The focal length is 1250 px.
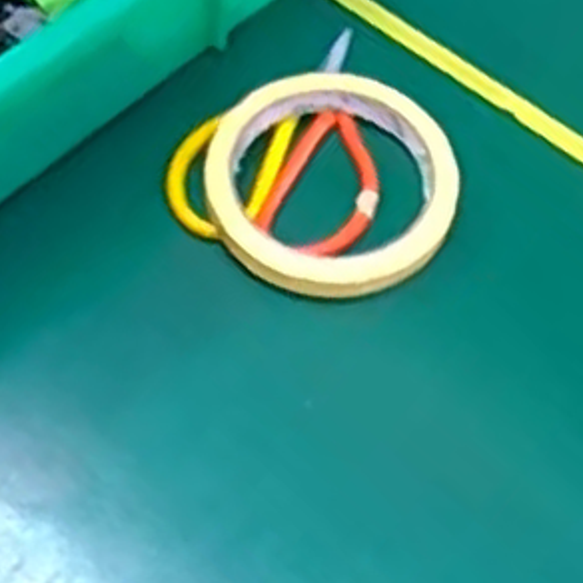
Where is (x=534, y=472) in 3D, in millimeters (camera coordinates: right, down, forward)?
(83, 62, 432)

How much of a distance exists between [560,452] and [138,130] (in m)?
0.209

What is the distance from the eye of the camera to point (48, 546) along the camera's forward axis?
0.421 meters

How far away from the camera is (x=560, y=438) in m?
0.437

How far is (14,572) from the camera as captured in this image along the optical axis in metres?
0.416

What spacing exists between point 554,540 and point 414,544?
0.047 metres

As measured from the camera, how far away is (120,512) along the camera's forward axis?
42.4 centimetres

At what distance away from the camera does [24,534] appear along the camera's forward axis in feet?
1.389

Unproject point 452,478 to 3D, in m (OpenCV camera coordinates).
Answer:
(0.055, 0.063, 0.431)

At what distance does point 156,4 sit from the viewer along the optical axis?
46.4 cm

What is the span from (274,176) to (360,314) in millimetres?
70

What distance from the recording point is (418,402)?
1.460ft

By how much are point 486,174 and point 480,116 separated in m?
0.034

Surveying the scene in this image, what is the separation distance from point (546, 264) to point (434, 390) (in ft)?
0.222

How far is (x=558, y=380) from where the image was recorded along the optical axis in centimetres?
44.8

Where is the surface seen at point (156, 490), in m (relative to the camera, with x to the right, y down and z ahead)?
(-0.045, 0.066, 0.426)

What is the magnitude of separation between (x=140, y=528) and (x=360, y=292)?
0.117 m

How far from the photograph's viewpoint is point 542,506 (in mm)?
425
